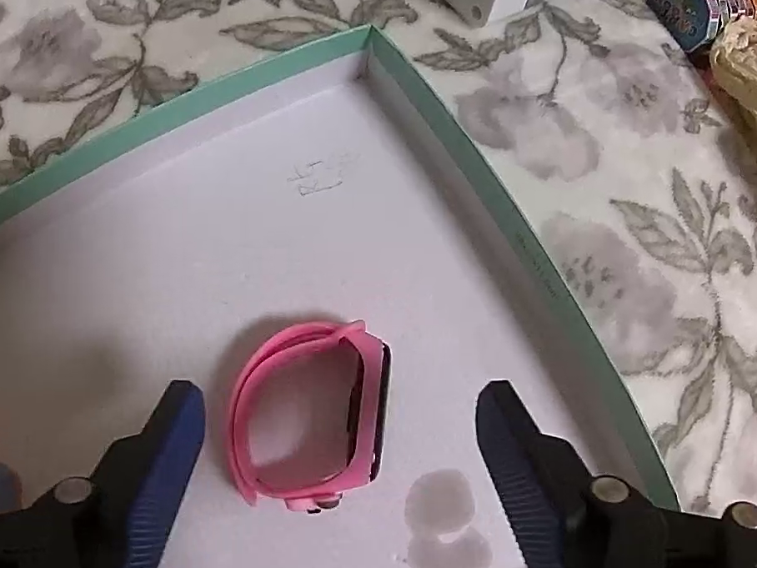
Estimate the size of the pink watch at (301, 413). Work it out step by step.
Real span ≈ 5.0 cm
Opposite edges: (228, 407), (384, 421)
Span in the image = √((384 - 228)² + (421 - 407)²) = 157 px
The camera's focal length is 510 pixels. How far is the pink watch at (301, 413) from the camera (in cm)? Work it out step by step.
Depth = focal length · real span / span in the image = 510 · 5.0 / 157 = 16.2 cm
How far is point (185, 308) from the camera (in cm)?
18.1
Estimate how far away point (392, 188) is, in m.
0.198
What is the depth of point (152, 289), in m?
0.183
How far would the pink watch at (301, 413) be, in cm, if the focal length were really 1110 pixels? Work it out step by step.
Depth = focal length · real span / span in the image = 1110 · 5.0 / 157 = 35.4 cm
